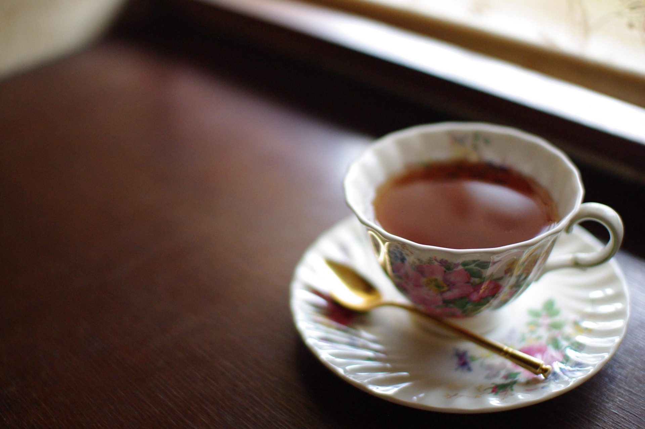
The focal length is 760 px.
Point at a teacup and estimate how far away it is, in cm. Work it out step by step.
Location: (473, 264)
Edge pixels: (347, 202), (622, 233)
Size in the image = sqrt((622 - 347)^2 + (233 - 202)^2) = 277 px
Real size ≈ 10.7 cm
Depth = focal length * real size / size in the image = 760 * 10.7 / 277 = 29.4 cm
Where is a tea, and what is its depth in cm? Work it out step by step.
Location: (464, 206)
Edge pixels: (373, 202), (556, 210)
Size in the image = sqrt((556 - 373)^2 + (210 - 202)^2) = 183 px
Real size ≈ 7.6 cm
Depth = focal length * real size / size in the image = 760 * 7.6 / 183 = 31.6 cm
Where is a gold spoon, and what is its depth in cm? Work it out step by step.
Location: (373, 298)
Edge pixels: (326, 263), (549, 370)
Size in the image = sqrt((549 - 326)^2 + (370 - 263)^2) = 247 px
Real size ≈ 10.3 cm
Depth = focal length * real size / size in the image = 760 * 10.3 / 247 = 31.7 cm
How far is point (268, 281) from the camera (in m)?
0.34
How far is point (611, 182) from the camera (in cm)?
36.2
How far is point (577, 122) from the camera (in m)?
0.36
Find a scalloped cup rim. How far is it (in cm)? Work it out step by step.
Location: (464, 128)
Edge pixels: (344, 178), (582, 186)
Size in the image = sqrt((582 - 344)^2 + (186 - 178)^2) = 238 px
Real size ≈ 10.1 cm
Depth = focal length * real size / size in the image = 760 * 10.1 / 238 = 32.3 cm
